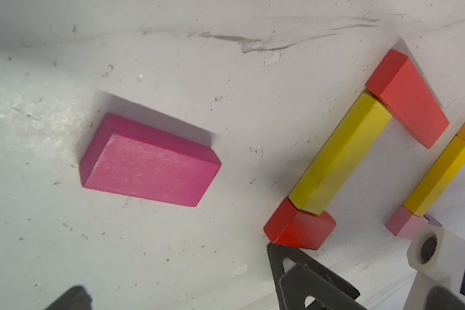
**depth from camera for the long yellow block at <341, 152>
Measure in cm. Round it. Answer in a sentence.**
It's 23 centimetres away.

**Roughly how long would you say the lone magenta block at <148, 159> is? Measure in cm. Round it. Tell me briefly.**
close to 6 centimetres

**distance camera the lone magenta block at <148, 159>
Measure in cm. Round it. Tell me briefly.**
Around 15 centimetres.

